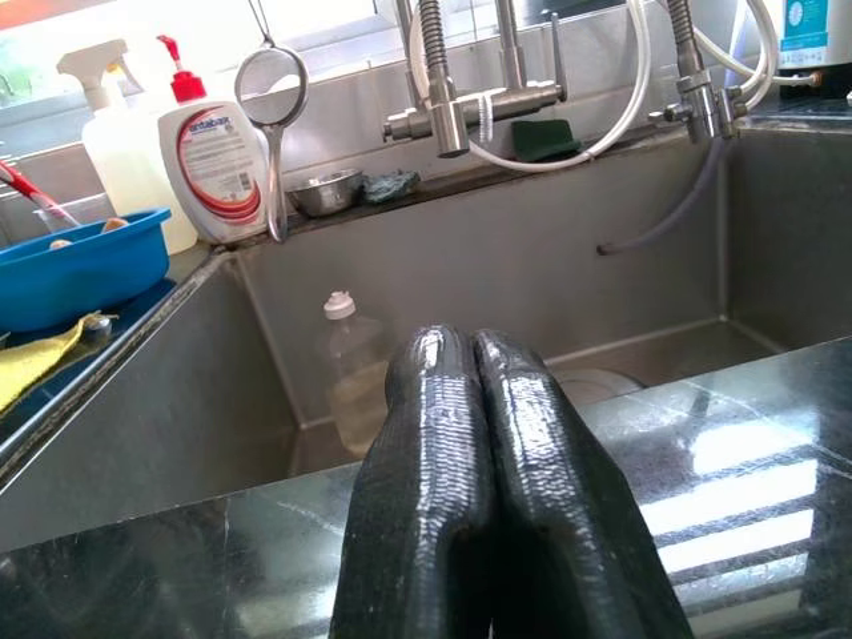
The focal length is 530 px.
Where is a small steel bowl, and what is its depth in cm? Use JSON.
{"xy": [324, 196], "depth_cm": 54.0}
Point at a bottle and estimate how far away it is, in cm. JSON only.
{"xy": [120, 140], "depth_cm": 51.8}
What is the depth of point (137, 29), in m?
0.497
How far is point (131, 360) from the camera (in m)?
0.319
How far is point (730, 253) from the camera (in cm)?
57.2
